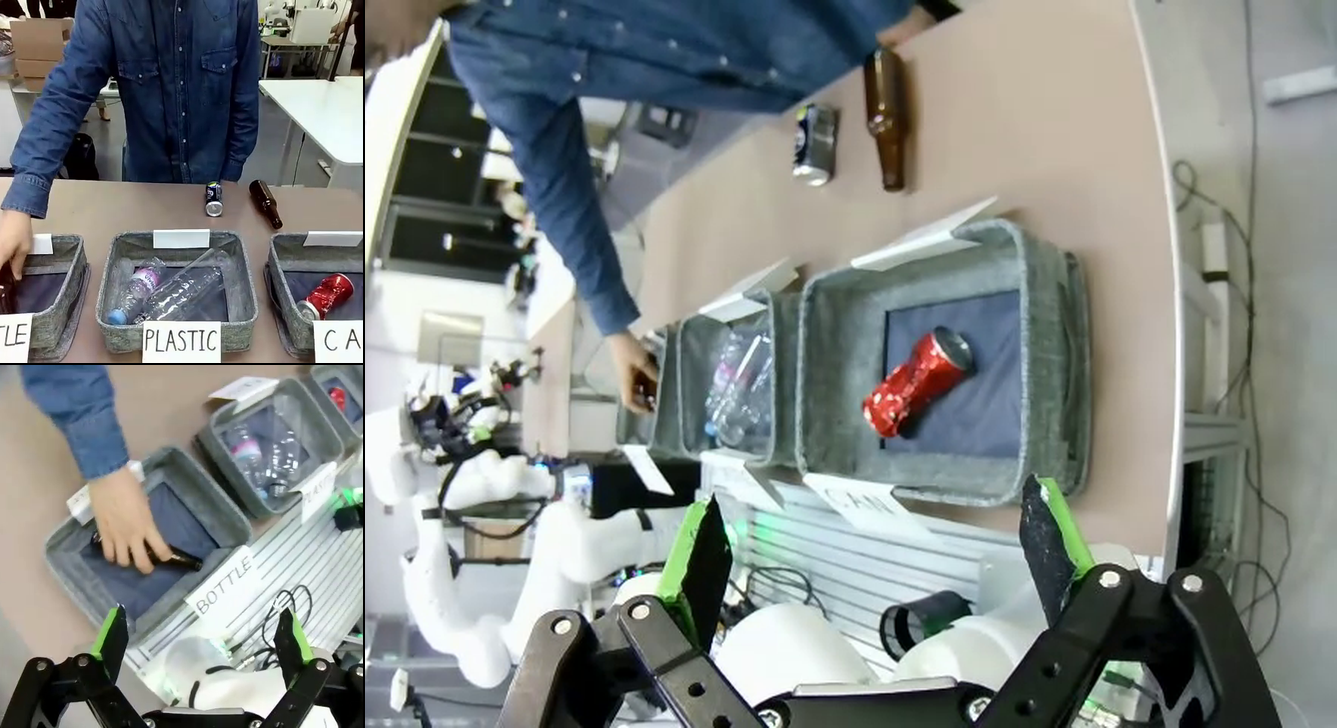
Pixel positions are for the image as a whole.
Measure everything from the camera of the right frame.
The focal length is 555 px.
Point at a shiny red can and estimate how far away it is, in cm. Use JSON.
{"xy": [916, 380], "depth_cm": 54.2}
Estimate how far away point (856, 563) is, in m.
0.865
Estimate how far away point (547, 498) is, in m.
1.928
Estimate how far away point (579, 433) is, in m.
2.670
